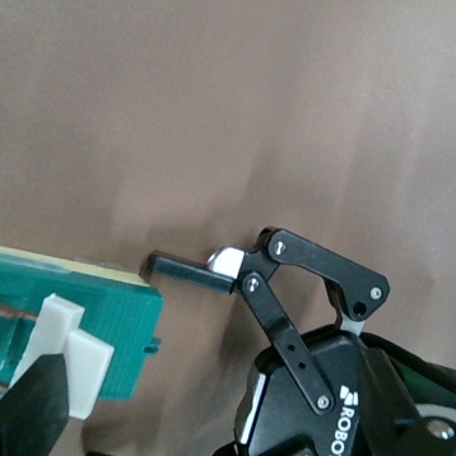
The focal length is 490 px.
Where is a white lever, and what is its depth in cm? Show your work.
Position in the image: (71, 352)
Edge pixels: (28, 342), (106, 373)
Apparent span = sqrt((106 - 28)**2 + (373 - 342)**2) = 84 px
Real span ~ 2.6 cm
Depth = focal length * real span / apparent span = 490 * 2.6 / 84 = 15.2 cm
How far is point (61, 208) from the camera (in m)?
0.20
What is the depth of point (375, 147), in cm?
29.4
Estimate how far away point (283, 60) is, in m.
0.25
